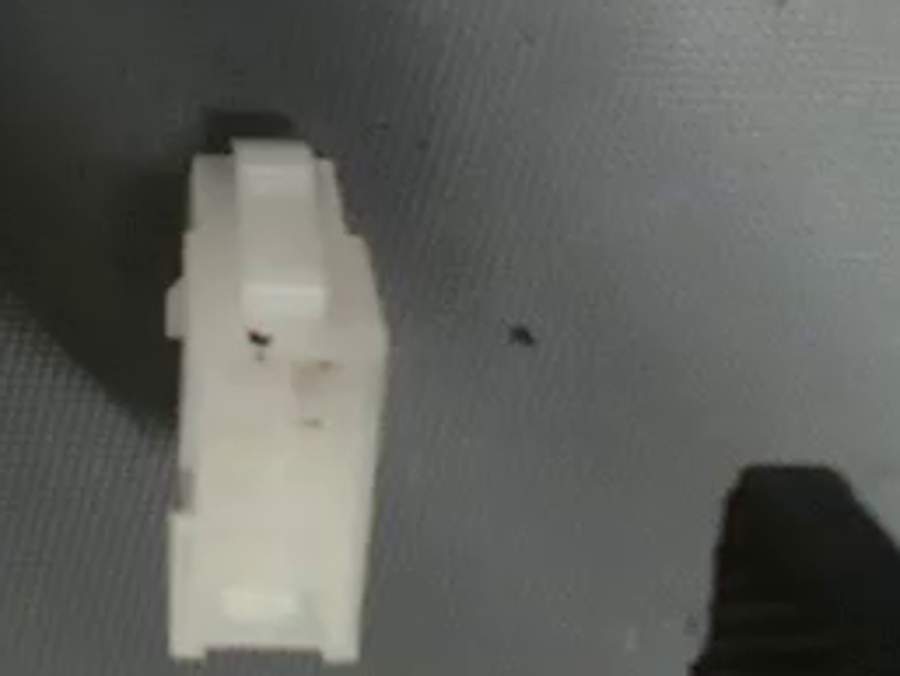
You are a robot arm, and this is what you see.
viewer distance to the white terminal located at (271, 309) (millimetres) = 129
